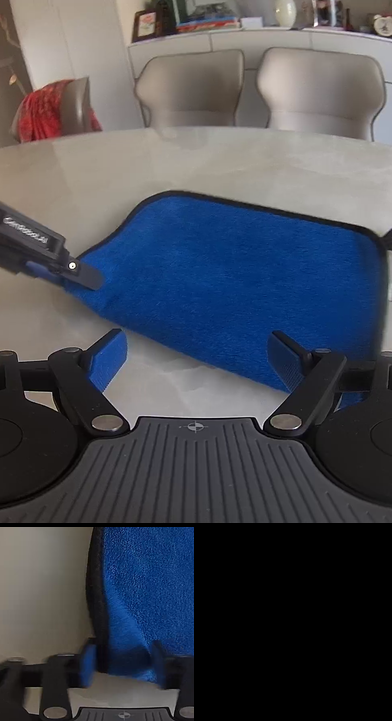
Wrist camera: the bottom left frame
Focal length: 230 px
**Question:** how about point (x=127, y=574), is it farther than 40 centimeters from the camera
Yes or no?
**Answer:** No.

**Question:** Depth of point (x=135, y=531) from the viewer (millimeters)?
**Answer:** 200 millimeters.

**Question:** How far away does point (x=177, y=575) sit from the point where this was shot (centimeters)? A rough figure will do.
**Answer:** 20 centimeters.

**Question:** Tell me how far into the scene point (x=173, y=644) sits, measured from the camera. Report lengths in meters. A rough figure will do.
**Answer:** 0.18 meters.

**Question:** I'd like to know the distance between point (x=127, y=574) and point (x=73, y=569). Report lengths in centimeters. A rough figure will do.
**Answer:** 4 centimeters.

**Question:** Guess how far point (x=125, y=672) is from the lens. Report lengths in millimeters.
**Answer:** 159 millimeters.

